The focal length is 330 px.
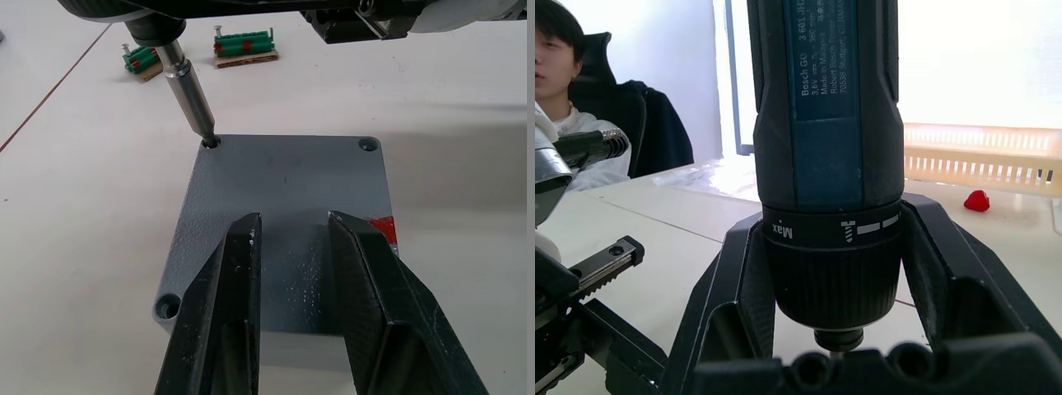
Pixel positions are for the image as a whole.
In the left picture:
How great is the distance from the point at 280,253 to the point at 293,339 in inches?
0.99

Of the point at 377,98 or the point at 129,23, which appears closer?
the point at 129,23

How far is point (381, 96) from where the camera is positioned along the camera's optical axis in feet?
0.760

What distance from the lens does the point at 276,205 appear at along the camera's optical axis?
0.112m

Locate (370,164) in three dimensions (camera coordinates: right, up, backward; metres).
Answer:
(0.040, 0.012, -0.121)

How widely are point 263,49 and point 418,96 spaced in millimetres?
125

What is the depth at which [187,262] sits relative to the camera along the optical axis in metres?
0.100

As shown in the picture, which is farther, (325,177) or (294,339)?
(325,177)

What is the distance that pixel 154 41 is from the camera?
86 millimetres

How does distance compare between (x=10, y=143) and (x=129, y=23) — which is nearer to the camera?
(x=129, y=23)

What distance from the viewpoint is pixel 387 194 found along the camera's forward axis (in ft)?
0.373

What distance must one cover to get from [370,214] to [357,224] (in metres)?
0.024

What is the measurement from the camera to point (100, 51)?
30.4 cm

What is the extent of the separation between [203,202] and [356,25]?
0.246 feet

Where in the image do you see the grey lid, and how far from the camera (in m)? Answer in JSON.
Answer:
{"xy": [288, 176], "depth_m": 0.119}

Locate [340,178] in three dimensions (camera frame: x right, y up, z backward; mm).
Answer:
(27, 7, -117)

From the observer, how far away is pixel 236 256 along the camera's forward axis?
0.072m

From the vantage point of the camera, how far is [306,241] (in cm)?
10.3
